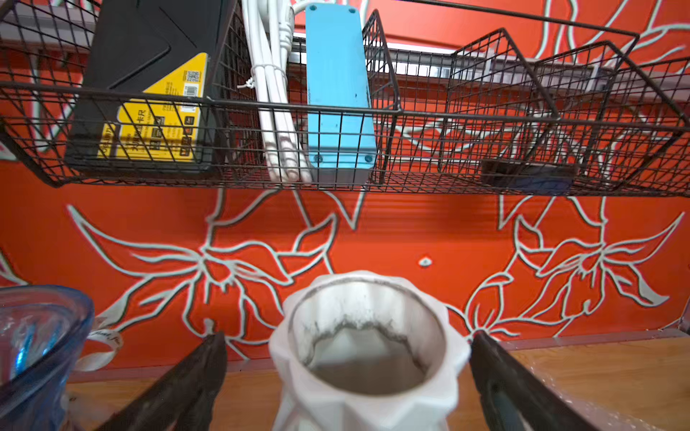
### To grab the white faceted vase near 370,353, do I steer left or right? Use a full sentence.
The lateral correction needed for the white faceted vase near 370,353 is to the right.

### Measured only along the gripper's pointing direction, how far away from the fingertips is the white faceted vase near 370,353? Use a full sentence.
The fingertips would draw even with the white faceted vase near 370,353 after a forward move of 1.1cm.

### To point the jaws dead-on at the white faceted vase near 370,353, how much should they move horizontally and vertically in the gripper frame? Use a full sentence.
Aligning the claw with the white faceted vase near 370,353 in gripper coordinates takes 1.0cm right and 2.1cm down.

